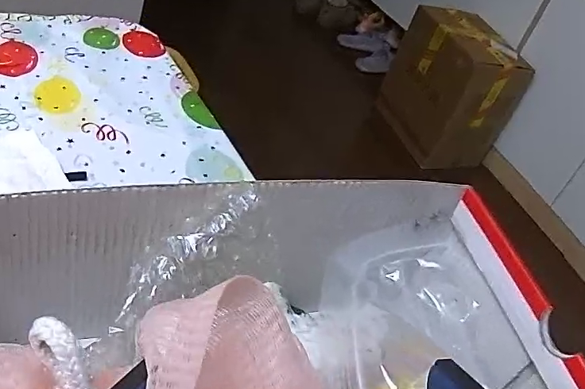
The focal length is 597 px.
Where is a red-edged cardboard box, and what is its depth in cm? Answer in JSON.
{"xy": [177, 223], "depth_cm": 27.0}
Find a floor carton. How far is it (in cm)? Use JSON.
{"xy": [454, 89], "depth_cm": 175.4}
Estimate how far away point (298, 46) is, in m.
2.27
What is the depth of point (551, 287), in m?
1.72
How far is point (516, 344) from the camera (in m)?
0.29
